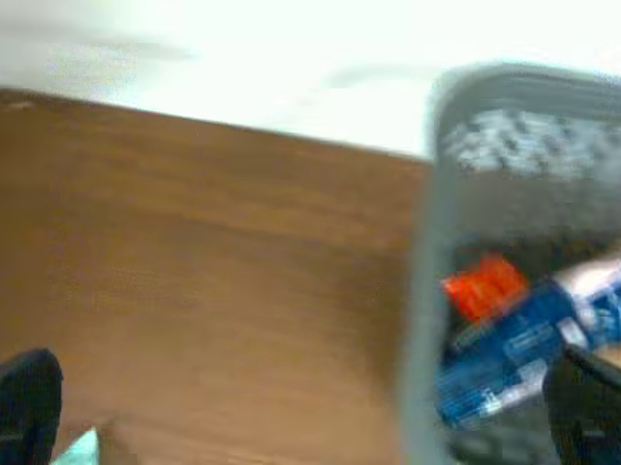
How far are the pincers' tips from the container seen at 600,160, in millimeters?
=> 379mm.
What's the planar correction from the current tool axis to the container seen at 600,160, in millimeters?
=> Right: 233mm, down: 60mm.
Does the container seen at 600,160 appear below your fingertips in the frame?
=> No.
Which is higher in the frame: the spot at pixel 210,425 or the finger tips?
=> The finger tips.
